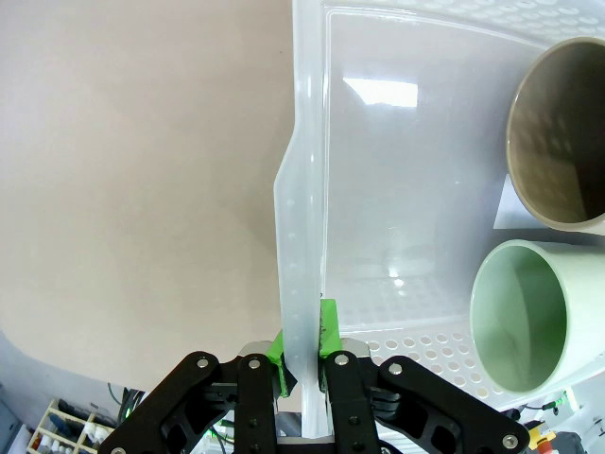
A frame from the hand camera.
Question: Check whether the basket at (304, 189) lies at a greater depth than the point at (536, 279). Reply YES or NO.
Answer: NO

